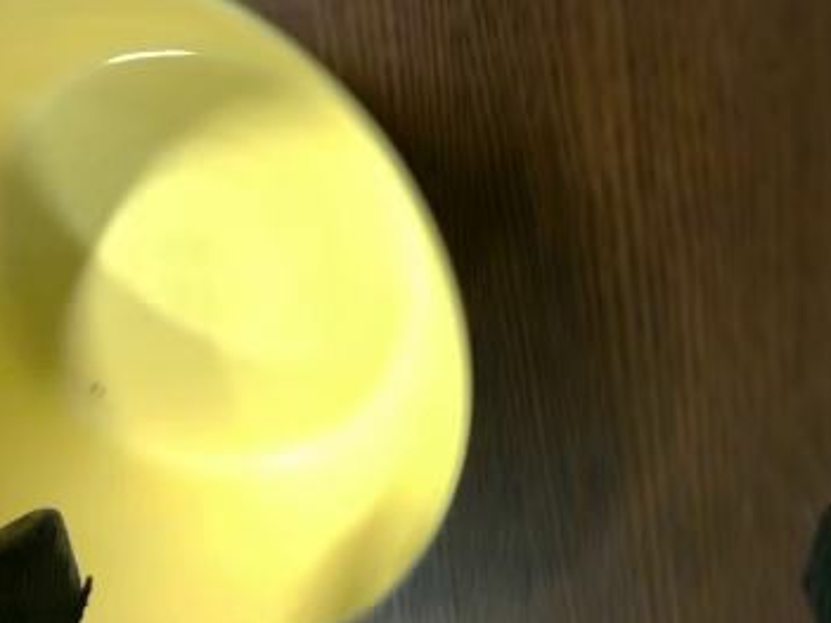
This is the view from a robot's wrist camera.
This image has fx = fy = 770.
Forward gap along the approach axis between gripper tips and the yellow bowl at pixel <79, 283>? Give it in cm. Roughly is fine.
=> roughly 7cm
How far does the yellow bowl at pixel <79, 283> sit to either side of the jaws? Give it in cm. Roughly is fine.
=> 8cm to the left
